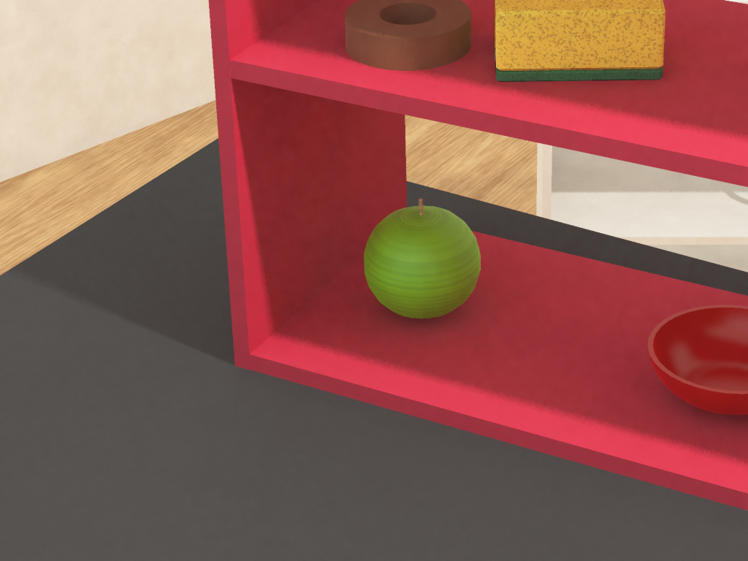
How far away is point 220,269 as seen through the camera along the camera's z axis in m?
1.353

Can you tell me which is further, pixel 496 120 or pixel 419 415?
pixel 419 415

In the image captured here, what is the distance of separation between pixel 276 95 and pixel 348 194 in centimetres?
12.8

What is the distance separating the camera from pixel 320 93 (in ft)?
3.682

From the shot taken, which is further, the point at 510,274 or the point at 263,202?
the point at 510,274

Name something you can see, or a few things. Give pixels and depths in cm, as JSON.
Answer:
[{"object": "sponge", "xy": [578, 40], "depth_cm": 109.2}]

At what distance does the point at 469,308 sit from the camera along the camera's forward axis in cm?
127.8

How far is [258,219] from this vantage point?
121.2 cm

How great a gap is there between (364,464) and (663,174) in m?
1.288

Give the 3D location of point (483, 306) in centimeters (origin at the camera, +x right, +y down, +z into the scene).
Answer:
(6.8, 1.6, 128.0)

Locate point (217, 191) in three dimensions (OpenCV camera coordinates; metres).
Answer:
(-0.111, -0.063, 1.451)

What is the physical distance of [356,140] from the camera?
1298 mm

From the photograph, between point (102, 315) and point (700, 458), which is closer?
point (700, 458)

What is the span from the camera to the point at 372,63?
1.128 m

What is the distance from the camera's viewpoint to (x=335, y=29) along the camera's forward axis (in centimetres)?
117.6

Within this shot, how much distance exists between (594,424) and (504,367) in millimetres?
79

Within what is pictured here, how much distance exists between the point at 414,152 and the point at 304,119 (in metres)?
2.169

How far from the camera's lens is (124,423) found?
119.7 cm
